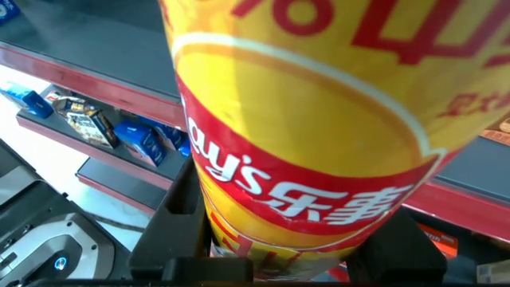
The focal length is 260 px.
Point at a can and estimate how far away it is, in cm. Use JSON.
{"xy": [340, 90], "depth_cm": 3.8}
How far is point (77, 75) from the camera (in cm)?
40.8
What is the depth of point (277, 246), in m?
0.07
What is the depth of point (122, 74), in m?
0.38
